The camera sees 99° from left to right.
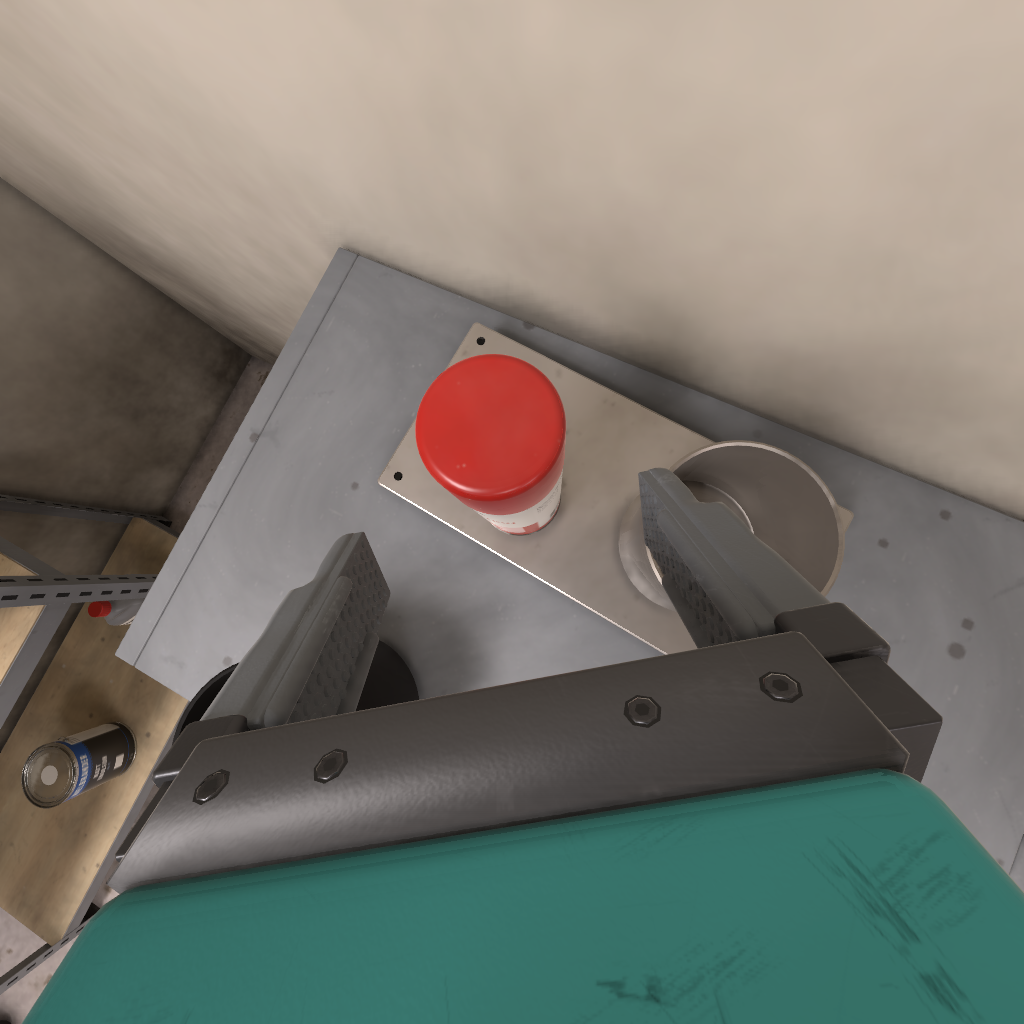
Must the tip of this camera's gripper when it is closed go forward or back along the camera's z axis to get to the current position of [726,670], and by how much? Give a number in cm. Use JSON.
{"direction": "back", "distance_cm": 9.4}

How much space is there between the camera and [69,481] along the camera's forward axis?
1111 millimetres

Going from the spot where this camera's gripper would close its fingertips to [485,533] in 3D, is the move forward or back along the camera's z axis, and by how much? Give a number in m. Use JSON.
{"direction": "forward", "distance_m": 0.196}

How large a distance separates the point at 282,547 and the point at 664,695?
415 mm

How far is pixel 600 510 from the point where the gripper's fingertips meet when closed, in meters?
0.20

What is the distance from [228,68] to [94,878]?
183.0cm

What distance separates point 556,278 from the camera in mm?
331

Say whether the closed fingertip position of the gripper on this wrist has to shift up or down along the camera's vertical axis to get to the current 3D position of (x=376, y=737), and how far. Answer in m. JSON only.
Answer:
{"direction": "down", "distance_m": 0.024}

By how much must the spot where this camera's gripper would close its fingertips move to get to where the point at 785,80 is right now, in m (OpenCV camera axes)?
(0.104, -0.169, 0.008)

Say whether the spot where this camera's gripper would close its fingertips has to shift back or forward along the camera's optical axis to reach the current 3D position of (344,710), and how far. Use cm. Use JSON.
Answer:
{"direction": "back", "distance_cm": 4.2}

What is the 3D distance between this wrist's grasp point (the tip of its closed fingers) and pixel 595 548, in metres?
0.20

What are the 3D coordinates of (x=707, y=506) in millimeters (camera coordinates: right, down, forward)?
(52, -1, 114)

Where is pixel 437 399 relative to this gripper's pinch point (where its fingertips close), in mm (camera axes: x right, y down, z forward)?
(-29, -56, 28)

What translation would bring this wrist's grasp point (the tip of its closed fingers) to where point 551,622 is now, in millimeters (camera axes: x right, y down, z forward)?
(36, 86, 216)

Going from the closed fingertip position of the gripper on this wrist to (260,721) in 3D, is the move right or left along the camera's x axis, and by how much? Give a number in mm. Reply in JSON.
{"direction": "left", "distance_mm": 47}

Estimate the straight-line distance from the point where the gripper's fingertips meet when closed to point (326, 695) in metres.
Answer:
0.07

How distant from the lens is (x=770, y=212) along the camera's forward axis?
0.21 meters

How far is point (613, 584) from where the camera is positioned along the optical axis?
0.34 meters

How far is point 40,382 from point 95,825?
1.18m

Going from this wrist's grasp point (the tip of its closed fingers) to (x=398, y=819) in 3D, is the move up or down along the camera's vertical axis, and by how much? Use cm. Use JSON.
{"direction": "down", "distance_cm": 2.8}
